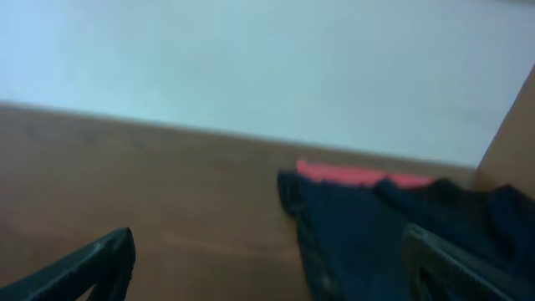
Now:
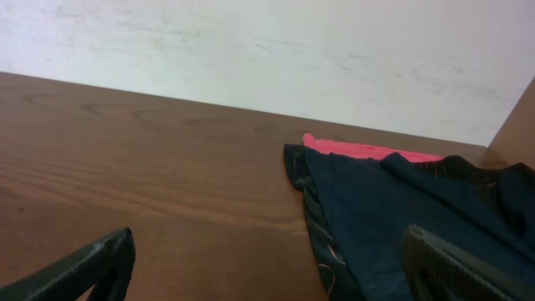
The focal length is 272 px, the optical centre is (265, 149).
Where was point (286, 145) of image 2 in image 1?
[280, 172]
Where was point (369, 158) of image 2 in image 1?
[361, 183]
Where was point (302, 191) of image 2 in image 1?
[295, 218]
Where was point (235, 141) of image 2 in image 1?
[229, 169]
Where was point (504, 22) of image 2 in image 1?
[480, 53]
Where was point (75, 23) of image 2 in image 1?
[75, 57]
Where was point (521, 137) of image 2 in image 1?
[506, 159]
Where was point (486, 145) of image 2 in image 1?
[475, 166]
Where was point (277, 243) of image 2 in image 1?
[272, 272]
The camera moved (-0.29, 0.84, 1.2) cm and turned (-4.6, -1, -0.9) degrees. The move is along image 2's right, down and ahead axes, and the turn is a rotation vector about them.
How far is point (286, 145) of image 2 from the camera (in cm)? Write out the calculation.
Match in image 1: (280, 172)
Lens distortion: small
Corrected for the turn = (280, 172) rotated by (4.6, 1, 0.9) degrees = (285, 150)
Shift in y = 150 − 145 = 5 px, too small to triangulate
Depth by eye ≈ 47.4 cm
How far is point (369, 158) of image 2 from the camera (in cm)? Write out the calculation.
Match in image 1: (361, 183)
Lens distortion: small
Corrected for the turn = (361, 183) rotated by (4.6, 1, 0.9) degrees = (365, 163)
Shift in y = 163 − 158 = 5 px, too small to triangulate
Depth by eye ≈ 47.9 cm
